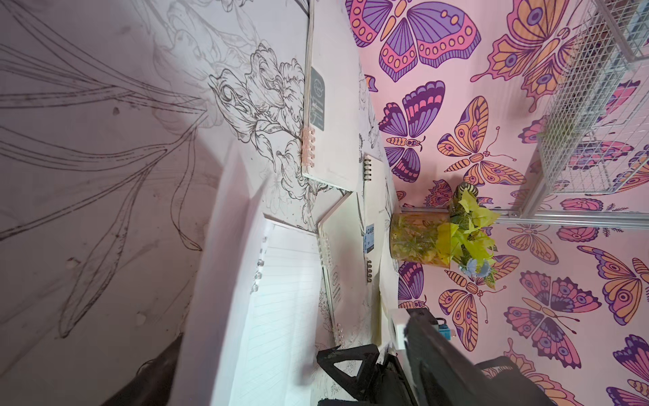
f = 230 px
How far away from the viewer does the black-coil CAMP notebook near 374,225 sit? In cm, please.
about 52.6 centimeters
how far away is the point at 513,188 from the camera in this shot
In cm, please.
about 71.0 centimeters
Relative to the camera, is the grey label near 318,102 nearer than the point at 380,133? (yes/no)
yes
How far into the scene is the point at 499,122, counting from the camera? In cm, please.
about 53.8 centimeters
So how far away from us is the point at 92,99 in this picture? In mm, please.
about 108 millimeters
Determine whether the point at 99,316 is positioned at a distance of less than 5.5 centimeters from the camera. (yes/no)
no
